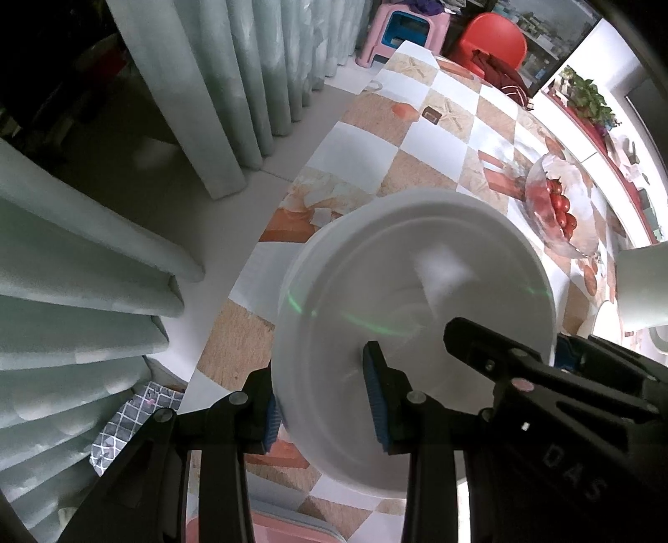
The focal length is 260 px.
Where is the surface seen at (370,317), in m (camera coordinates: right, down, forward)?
(0.020, 0.017, 0.121)

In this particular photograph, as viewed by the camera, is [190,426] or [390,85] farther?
[390,85]

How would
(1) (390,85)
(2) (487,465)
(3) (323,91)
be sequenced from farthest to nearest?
(3) (323,91), (1) (390,85), (2) (487,465)

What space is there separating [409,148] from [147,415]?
2.592ft

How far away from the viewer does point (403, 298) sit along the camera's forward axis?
0.408 ft

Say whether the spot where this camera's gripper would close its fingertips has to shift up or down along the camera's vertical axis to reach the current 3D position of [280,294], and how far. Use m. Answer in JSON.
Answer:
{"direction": "up", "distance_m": 0.027}

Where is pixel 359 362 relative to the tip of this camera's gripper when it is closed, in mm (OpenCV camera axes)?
(15, 4, -10)

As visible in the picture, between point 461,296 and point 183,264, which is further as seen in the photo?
point 183,264

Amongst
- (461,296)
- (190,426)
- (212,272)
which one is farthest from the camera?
(212,272)

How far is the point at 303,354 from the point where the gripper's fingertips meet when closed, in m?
0.047

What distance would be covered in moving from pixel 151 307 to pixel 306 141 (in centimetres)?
72.7

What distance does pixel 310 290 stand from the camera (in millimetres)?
82

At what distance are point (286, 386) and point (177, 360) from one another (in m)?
0.780

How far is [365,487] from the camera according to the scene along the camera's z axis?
0.076 meters

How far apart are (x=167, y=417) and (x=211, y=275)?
725 millimetres

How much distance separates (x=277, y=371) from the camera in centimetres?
8.0

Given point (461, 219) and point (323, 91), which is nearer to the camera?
point (461, 219)

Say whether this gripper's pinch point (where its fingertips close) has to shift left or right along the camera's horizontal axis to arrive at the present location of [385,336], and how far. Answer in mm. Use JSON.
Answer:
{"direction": "right", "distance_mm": 29}

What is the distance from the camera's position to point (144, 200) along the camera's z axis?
737mm

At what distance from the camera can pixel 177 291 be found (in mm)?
701

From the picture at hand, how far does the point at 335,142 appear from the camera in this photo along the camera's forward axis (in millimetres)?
203

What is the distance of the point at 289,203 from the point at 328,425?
159 mm

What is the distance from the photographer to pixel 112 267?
1.227 ft

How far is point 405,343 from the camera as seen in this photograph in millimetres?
127

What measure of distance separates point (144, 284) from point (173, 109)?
40.4 centimetres

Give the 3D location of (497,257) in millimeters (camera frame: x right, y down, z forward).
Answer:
(79, -12, 101)

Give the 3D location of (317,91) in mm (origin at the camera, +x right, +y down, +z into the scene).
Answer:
(-44, -806, 858)
